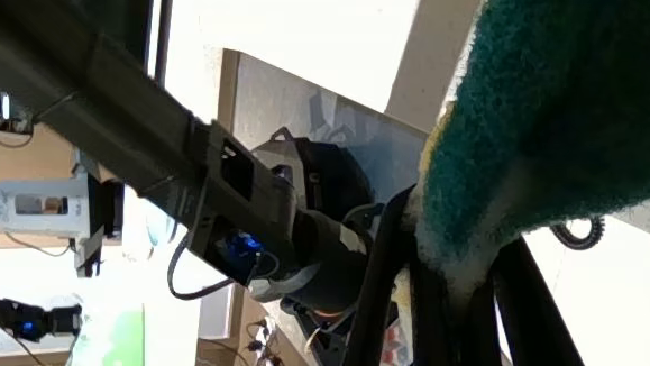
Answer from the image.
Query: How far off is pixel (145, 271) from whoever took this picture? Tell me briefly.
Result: 162cm or so.
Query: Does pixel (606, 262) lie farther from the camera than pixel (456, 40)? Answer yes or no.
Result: yes
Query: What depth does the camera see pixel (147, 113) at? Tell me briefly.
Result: Depth: 50cm.
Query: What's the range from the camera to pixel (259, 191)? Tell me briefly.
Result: The camera is 60cm from pixel (259, 191).
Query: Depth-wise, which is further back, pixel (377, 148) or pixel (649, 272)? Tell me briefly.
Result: Pixel (377, 148), I'd say.
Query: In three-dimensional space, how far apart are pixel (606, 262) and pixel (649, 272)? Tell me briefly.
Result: Roughly 10cm.
